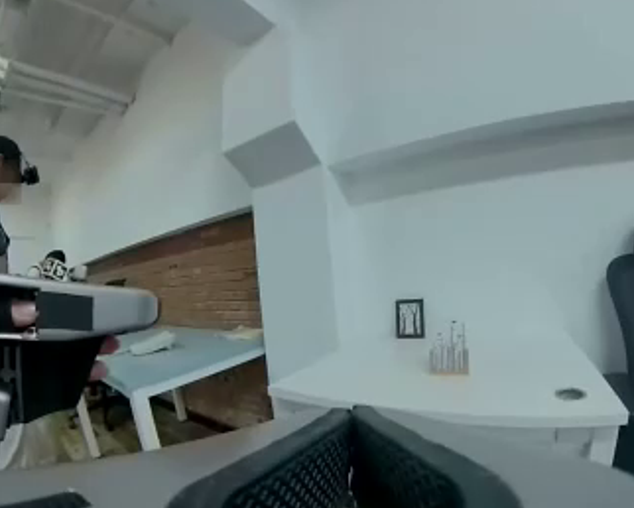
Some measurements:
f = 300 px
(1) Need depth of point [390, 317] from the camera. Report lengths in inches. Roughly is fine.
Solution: Point [390, 317] sits about 46 inches away.
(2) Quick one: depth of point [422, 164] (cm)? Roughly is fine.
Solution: 112 centimeters, roughly.
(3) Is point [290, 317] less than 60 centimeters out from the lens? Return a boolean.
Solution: False
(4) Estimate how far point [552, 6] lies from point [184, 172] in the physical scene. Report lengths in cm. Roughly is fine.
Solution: Around 206 centimeters.
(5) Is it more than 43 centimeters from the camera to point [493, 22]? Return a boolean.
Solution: True
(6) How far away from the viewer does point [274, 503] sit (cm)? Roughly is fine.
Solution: Approximately 7 centimeters.
